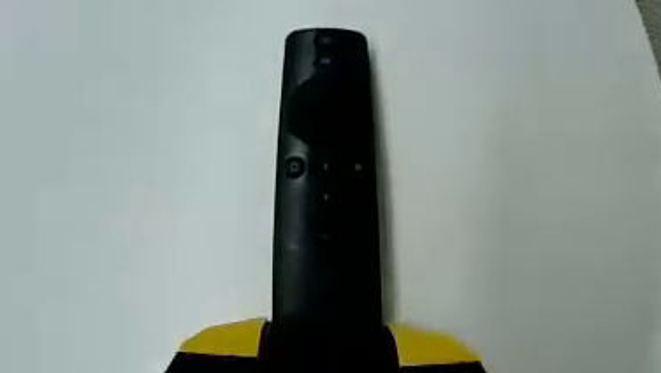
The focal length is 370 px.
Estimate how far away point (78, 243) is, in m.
0.152
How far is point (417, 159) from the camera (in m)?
0.154
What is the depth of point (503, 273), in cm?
13.3
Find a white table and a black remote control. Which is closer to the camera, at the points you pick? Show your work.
White table: at (102, 127), depth ~ 17.5 cm
Black remote control: at (326, 196), depth ~ 12.3 cm
Compare the depths: 12.3 < 17.5
Closer to the camera: black remote control
